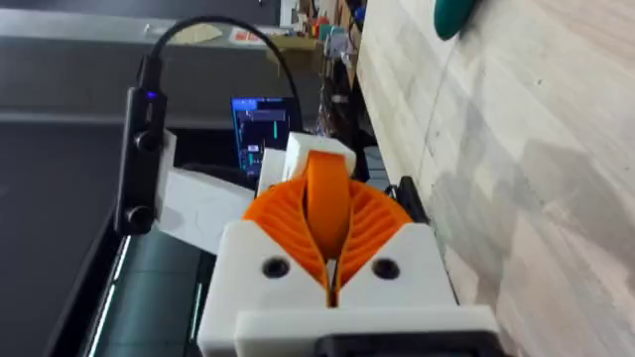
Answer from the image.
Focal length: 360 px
**Question:** Can you tell if pixel column 384, row 76 is closer to the camera than pixel column 272, row 21?
**Answer:** yes

**Question:** Can you tell if pixel column 75, row 78 is closer to the camera than pixel column 476, row 190?
**Answer:** no

**Question:** Can you tell if pixel column 53, row 308 is closer to the camera than pixel column 11, row 109?
**Answer:** yes

**Question:** What's the as-the-crow-flies distance from pixel column 11, row 109 to pixel column 48, row 84, in metres?
**Answer:** 0.41

**Question:** Give me the depth of pixel column 48, row 84. (Unit: metres)
**Answer:** 2.91

**Question:** distance pixel column 476, row 190 and pixel column 384, row 76
(Unit: metres)
**Answer:** 0.36

